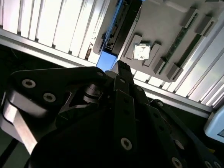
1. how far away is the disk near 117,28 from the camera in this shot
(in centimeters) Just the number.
17.3
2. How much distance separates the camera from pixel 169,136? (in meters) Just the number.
0.083
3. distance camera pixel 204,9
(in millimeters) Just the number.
290
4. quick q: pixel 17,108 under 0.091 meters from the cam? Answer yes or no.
yes
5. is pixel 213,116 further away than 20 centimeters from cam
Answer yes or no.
yes
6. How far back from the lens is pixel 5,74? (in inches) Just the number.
50.8
